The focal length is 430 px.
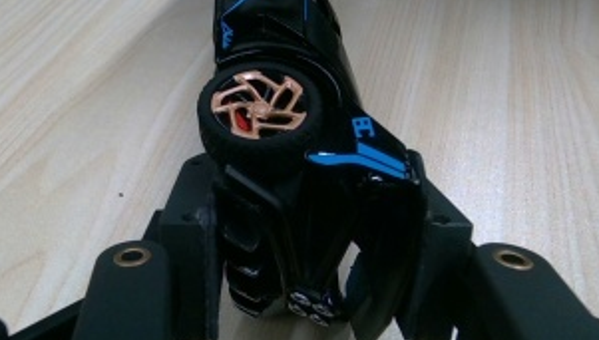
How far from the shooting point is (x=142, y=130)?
0.155m

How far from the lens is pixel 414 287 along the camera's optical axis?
77mm

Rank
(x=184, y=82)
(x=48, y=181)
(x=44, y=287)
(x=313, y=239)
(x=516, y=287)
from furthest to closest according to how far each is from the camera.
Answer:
(x=184, y=82) → (x=48, y=181) → (x=44, y=287) → (x=313, y=239) → (x=516, y=287)

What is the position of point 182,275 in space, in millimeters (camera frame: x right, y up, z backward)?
(-20, -18, -71)

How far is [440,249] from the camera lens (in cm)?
7.2

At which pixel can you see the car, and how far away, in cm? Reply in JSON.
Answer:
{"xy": [273, 68], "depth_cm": 9.0}

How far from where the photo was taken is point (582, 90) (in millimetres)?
174

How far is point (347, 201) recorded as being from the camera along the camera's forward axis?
0.272 ft

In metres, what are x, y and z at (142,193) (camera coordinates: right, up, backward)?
(-0.052, -0.008, -0.139)

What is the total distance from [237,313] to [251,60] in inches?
2.69

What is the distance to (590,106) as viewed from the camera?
170 millimetres

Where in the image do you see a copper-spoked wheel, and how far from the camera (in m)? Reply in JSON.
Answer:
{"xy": [259, 108], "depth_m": 0.084}

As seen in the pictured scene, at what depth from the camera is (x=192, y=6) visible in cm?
20.0

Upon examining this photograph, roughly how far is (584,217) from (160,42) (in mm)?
170

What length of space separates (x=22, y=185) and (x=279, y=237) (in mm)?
107

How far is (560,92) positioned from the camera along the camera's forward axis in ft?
0.569

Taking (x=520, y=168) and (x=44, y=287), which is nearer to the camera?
(x=44, y=287)

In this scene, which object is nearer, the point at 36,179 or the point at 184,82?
the point at 36,179

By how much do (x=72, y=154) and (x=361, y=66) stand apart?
11.7 cm
